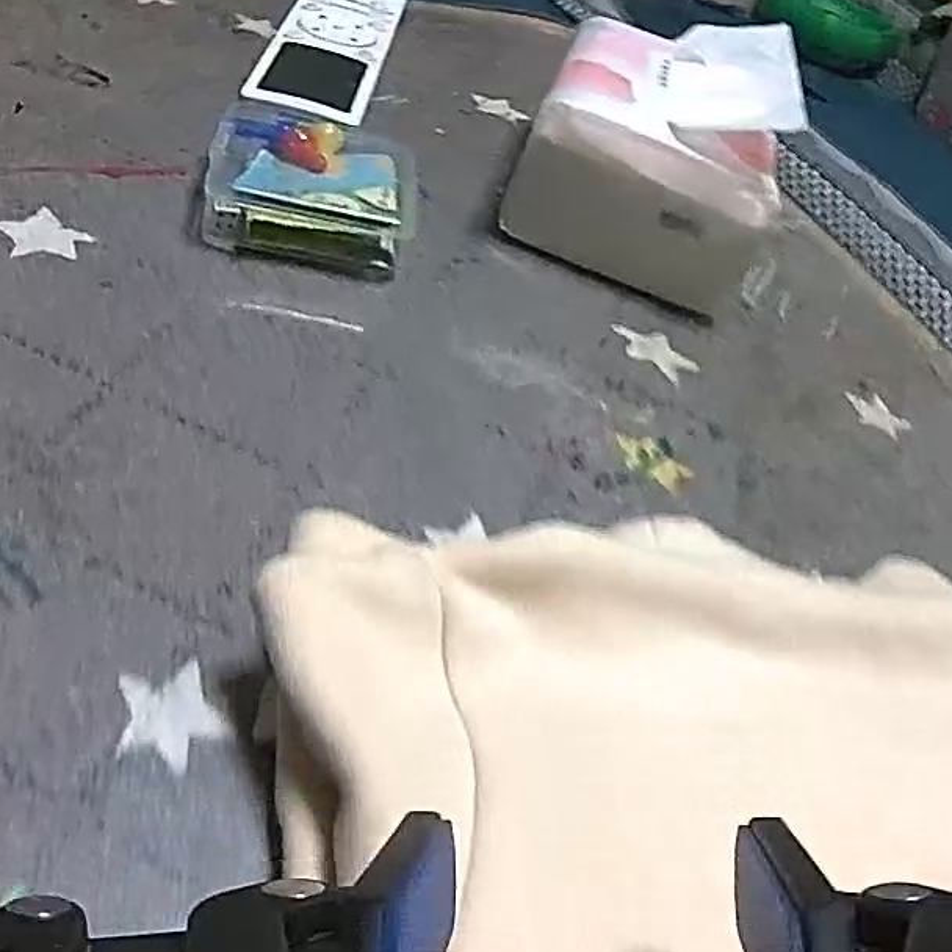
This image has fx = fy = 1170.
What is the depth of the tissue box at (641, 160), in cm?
39.0
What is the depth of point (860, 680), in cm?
26.2
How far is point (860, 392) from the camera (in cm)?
41.6
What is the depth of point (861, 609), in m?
0.275
